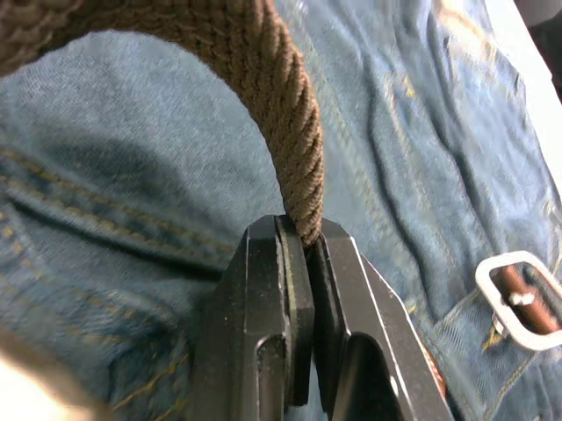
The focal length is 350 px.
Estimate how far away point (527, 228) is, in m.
0.248
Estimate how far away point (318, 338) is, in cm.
6.5
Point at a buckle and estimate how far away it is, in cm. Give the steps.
Position in the image: (510, 294)
Endpoints: (506, 253), (545, 349)
Apparent size = √((545 - 506)² + (349 - 253)²) = 104 px
Real size ≈ 5.6 cm
Distance = focal length · real size / apparent size = 350 · 5.6 / 104 = 18.8 cm
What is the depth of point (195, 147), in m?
0.115
